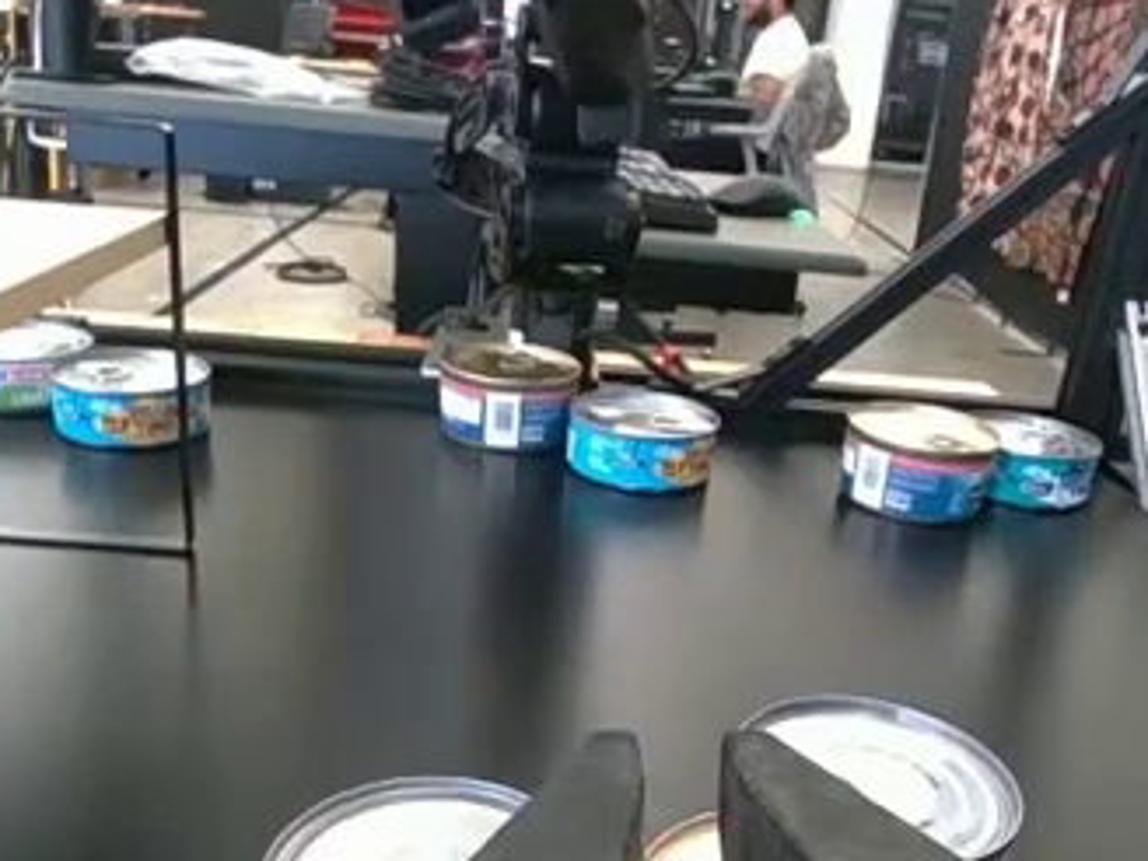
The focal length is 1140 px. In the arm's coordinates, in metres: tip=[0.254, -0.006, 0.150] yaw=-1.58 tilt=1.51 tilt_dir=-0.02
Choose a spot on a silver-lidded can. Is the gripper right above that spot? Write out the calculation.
Silver-lidded can: pixel (887, 747)
Spot straight below the gripper: below the picture
Gap right in the picture ≈ 0.095 m
Gap up in the picture ≈ 0.207 m
Picture right, in the arm's axes = (cos(yaw), sin(yaw)) = (cos(-1.58), sin(-1.58)) = (-0.009, -1.000)
Picture up, in the arm's axes = (-sin(yaw), cos(yaw)) = (1.000, -0.009)
Move = gap right × picture right + gap up × picture up = 0.095 × (-0.009, -1.000) + 0.207 × (1.000, -0.009) = (0.206, -0.097) m
New position = tip + move = (0.254, -0.006) + (0.206, -0.097) = (0.460, -0.103) m
Distance to move = √(0.206² + (-0.097)²) = 0.228 m
Lined up (within 0.02 m)? 0.228 ≥ 0.02, so no
